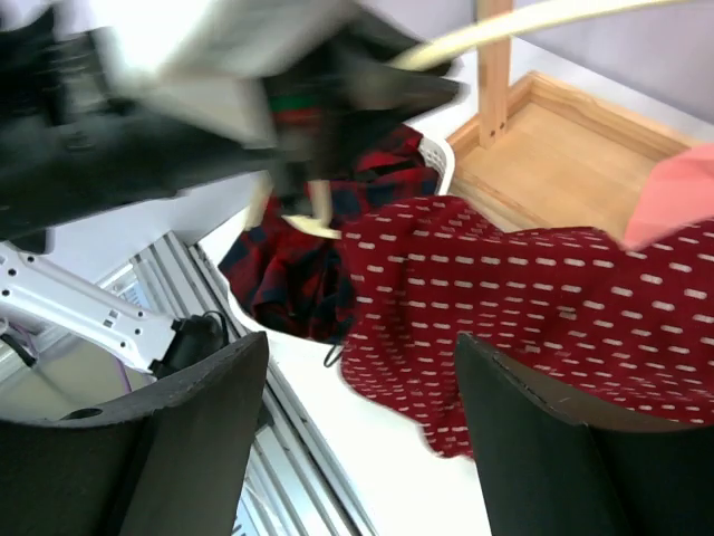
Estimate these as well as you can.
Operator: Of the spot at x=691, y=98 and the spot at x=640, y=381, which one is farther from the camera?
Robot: The spot at x=691, y=98.
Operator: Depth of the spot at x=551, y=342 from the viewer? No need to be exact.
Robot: 228 mm.
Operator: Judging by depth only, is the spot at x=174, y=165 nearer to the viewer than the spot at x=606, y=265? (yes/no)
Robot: Yes.
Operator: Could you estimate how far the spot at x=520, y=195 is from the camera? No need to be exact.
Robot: 633 mm.
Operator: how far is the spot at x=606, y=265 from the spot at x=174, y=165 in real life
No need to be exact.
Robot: 190 mm.
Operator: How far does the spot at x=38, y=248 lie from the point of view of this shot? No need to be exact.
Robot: 160 mm.
